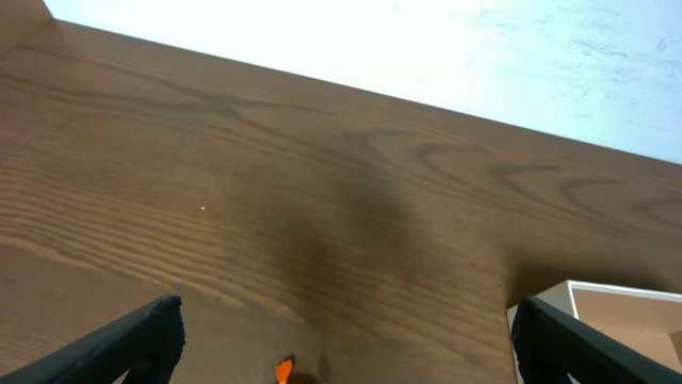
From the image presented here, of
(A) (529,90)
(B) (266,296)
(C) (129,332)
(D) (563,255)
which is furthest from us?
(A) (529,90)

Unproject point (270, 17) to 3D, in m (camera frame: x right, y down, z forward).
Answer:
(-0.100, -0.236, 0.463)

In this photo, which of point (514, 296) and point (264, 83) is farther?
point (264, 83)

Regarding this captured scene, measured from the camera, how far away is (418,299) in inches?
14.39

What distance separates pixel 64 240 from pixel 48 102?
0.706 ft

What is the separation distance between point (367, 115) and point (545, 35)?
23.9cm

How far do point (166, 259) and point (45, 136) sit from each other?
0.238 m

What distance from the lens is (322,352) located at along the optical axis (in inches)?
12.88

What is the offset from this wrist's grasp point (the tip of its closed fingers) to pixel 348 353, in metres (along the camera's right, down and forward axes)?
(0.005, 0.120, 0.234)

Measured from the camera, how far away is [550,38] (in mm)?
413

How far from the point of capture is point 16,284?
32.7 centimetres

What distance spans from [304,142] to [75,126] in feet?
0.948

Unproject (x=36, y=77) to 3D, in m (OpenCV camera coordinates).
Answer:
(-0.422, -0.158, 0.469)

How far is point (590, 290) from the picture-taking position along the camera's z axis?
0.927 feet

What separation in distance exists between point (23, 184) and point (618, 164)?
77.8 centimetres

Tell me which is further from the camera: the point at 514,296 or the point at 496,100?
the point at 496,100

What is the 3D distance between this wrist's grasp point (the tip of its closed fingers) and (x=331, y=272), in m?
0.280

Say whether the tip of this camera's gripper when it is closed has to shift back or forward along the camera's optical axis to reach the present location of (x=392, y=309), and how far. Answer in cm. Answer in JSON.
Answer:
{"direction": "forward", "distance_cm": 26.2}

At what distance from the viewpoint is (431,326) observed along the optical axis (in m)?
0.352

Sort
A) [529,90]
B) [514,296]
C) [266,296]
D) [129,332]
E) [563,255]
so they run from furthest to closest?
[529,90] → [563,255] → [514,296] → [266,296] → [129,332]

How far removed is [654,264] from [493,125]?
0.267 meters

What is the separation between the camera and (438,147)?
19.10 inches

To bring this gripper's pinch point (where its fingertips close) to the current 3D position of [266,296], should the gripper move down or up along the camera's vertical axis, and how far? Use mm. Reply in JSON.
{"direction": "down", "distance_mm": 70}

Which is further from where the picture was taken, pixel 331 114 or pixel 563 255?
pixel 331 114

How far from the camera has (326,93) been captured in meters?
0.517

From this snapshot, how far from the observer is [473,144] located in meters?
0.497

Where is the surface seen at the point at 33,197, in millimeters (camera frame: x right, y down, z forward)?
(-341, 6, 375)
